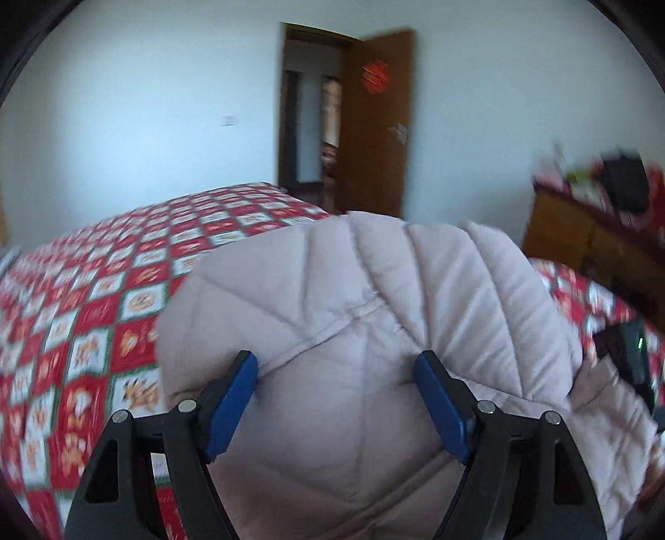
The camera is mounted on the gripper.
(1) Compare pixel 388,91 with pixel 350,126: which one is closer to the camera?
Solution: pixel 388,91
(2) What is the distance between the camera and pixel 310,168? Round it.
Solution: 263 cm
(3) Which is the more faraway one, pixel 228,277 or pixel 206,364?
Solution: pixel 228,277
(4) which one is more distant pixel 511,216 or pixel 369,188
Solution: pixel 369,188
